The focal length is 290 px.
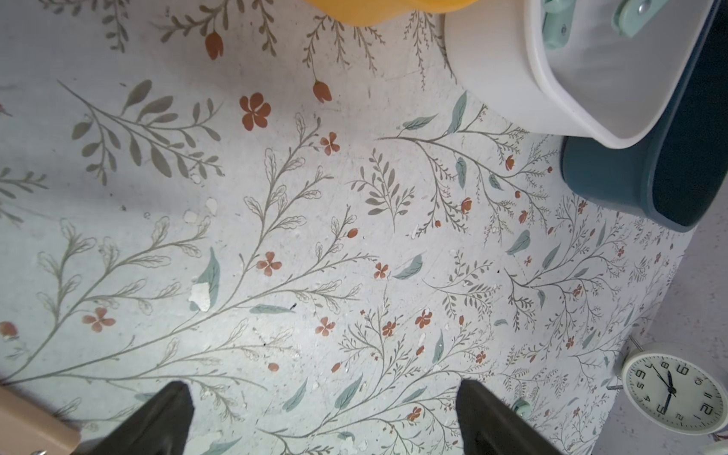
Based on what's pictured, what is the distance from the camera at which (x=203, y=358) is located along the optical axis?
0.509 feet

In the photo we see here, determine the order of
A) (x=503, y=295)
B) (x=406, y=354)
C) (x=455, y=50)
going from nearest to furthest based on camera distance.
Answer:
(x=455, y=50) < (x=406, y=354) < (x=503, y=295)

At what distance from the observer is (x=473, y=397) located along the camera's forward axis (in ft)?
0.294

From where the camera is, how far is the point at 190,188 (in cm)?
13.3

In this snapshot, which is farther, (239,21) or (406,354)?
(406,354)

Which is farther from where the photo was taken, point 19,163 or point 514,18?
point 514,18

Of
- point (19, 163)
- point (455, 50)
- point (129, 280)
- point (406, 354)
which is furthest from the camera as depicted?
point (406, 354)

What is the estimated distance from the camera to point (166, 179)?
5.01 inches

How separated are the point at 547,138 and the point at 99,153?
1.002 feet

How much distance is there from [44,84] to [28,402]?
0.446 ft

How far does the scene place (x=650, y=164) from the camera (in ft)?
0.761

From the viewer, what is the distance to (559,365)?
0.386 m

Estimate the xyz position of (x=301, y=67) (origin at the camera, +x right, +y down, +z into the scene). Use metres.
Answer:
(-0.033, -0.077, 0.147)

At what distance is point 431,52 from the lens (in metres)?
0.184

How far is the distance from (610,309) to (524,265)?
0.720 feet

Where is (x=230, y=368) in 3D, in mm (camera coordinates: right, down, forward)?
(-81, 80, 165)

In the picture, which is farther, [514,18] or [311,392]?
[311,392]

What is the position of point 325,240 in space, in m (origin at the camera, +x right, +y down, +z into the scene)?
(-0.025, 0.008, 0.178)

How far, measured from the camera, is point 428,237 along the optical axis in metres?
0.221

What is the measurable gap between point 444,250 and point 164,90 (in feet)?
0.658

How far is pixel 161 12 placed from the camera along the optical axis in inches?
4.48

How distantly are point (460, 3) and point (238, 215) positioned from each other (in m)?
0.130

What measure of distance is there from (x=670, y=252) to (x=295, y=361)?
21.66 inches
